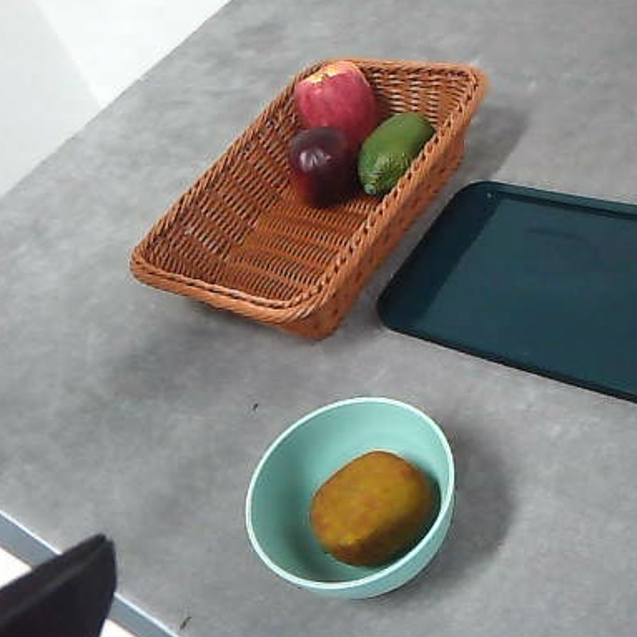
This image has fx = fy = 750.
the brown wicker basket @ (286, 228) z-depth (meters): 0.645
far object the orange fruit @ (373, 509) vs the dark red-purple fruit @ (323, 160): dark red-purple fruit
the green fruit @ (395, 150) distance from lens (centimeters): 59.1
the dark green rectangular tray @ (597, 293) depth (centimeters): 51.7
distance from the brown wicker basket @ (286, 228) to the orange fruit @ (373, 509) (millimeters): 320
